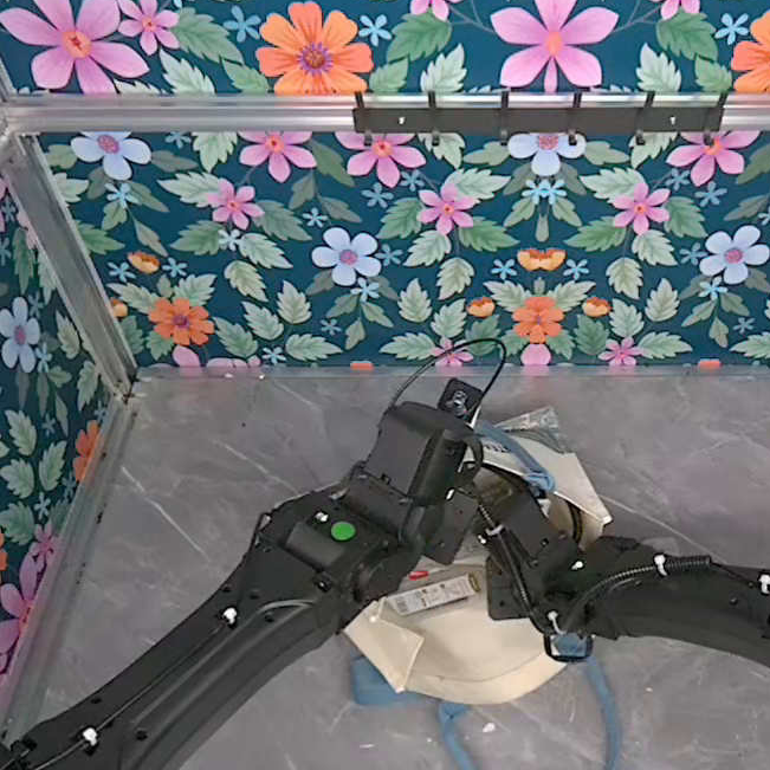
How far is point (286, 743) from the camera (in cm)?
91.0
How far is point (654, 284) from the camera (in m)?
1.16
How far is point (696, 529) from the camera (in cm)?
107.9
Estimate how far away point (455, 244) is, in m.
1.11
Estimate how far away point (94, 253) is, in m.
1.12
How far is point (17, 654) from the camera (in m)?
1.03
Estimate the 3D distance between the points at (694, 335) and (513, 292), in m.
0.27
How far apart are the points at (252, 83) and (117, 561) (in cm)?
57.7
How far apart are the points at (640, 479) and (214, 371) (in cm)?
63.3
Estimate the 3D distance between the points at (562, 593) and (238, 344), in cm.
71.1
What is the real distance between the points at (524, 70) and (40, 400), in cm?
71.3
